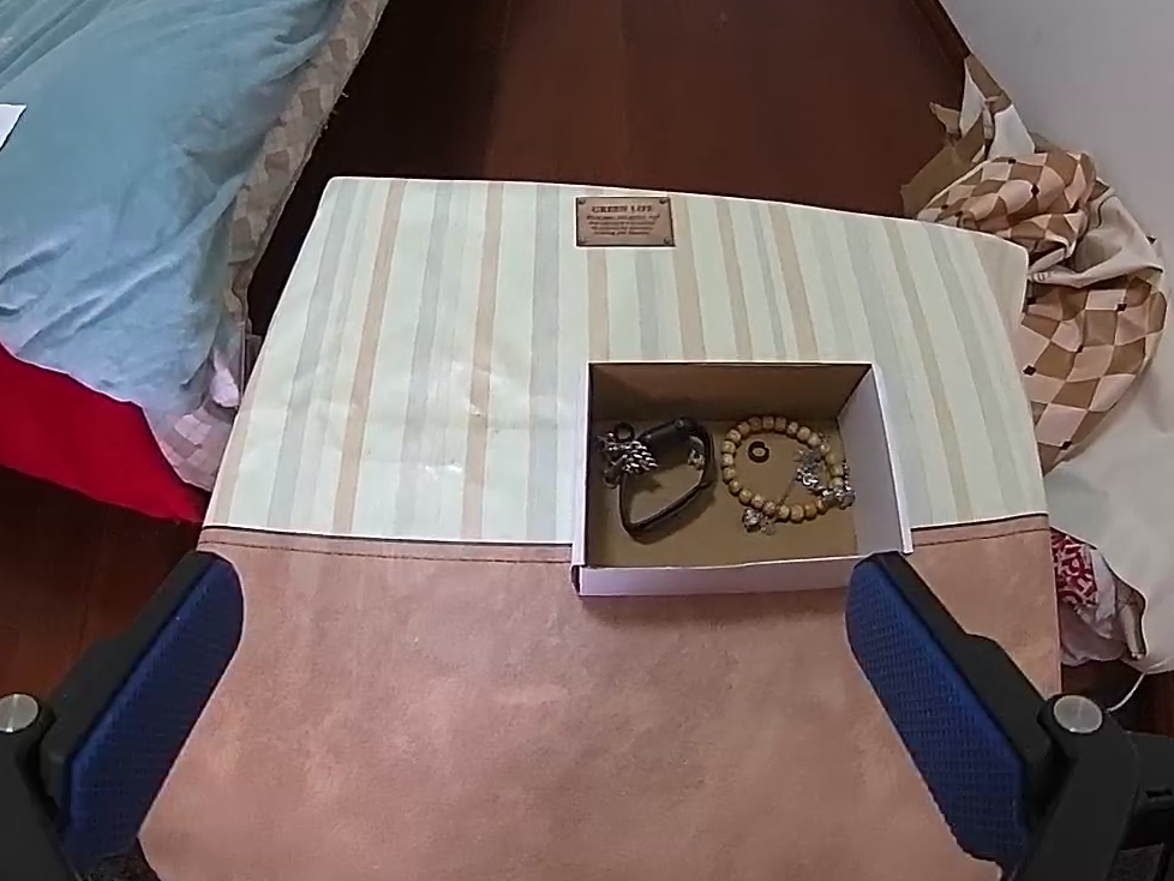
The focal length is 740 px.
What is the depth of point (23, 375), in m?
0.533
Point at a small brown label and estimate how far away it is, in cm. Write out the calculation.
Pixel: (604, 223)
Endpoints: (576, 220), (671, 220)
Apparent span = 671 − 576 = 95 px
Actual span ≈ 7.4 cm
Distance from the camera = focal length × actual span / apparent span = 740 × 7.4 / 95 = 57.6 cm
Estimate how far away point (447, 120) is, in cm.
130.3
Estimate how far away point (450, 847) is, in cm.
33.4
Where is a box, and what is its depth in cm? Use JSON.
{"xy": [850, 537], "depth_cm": 41.8}
